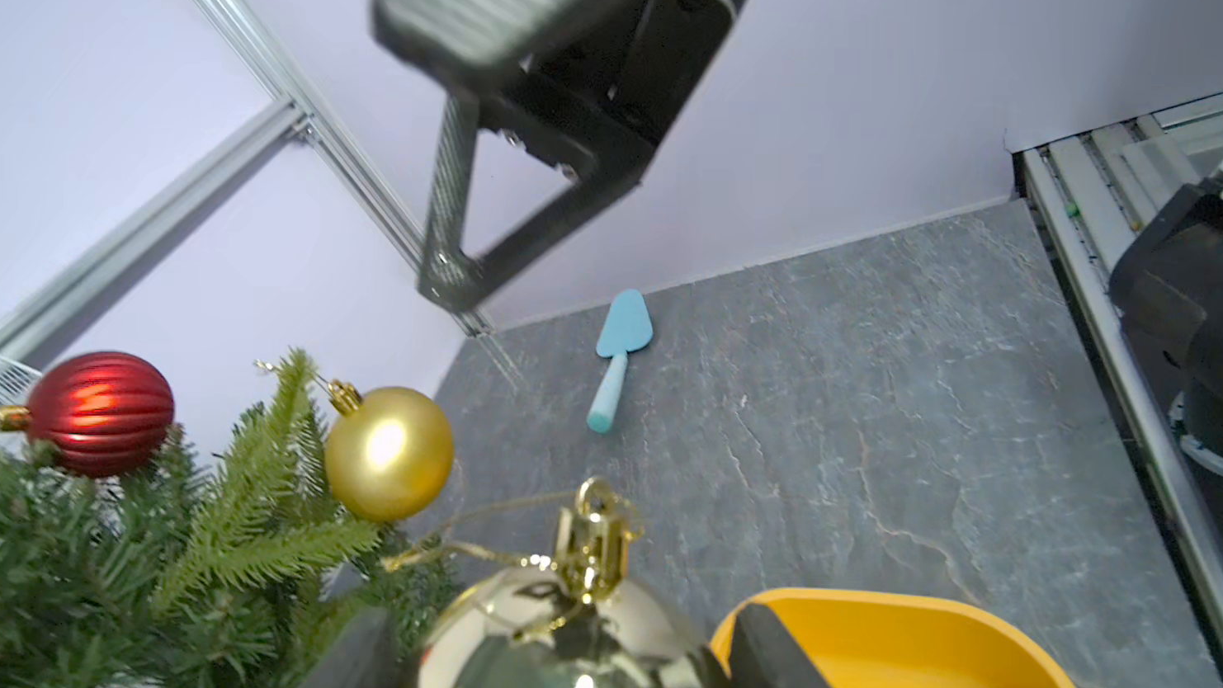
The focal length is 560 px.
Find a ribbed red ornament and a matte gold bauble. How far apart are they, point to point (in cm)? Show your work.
Ribbed red ornament: pixel (101, 402), depth ≈ 25.3 cm
Matte gold bauble: pixel (392, 444), depth ≈ 24.4 cm
Offset in the image plane ≈ 13.7 cm
Depth offset = 25.3 - 24.4 = 0.9 cm
Straight-line distance = √(offset in the image plane² + depth offset²) = √(13.7² + 0.9²) = 13.7 cm
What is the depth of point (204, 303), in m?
0.622
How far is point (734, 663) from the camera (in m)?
0.079
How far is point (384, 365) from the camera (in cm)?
80.4
